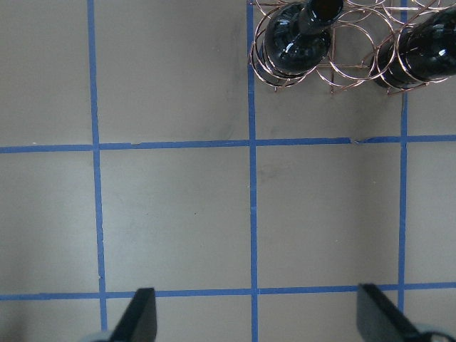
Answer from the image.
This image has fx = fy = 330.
(1) Determine the axial distance between the fingertips and the bottle @ (426,51). In mm, please. Number only.
Solution: 215
(2) Is the bottle @ (426,51) left or right of the robot hand?
Solution: right
